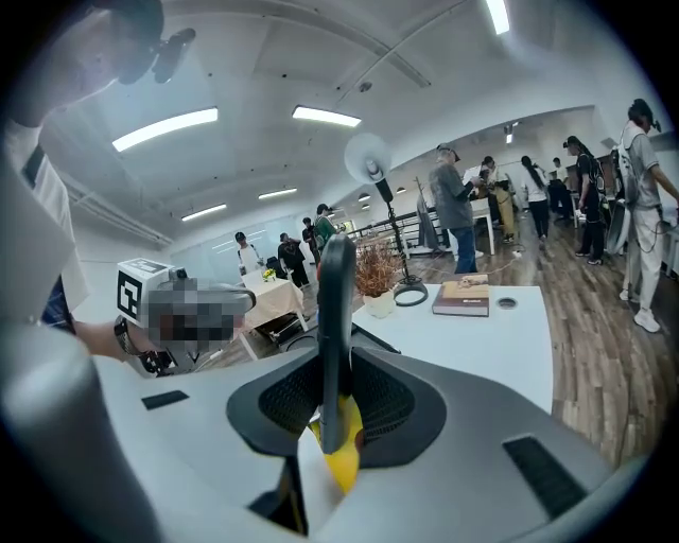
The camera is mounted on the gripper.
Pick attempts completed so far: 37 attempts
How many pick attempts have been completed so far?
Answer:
So far, 37 attempts have been completed.
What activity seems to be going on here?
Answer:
The gripper seems to be holding or picking up something yellow.
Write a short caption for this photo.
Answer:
A fisheye view from a gripper shows a bright room with several people, white tables and a wooden-look floor.
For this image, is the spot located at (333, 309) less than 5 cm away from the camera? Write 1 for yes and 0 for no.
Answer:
0
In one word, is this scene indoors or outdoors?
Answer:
Indoors
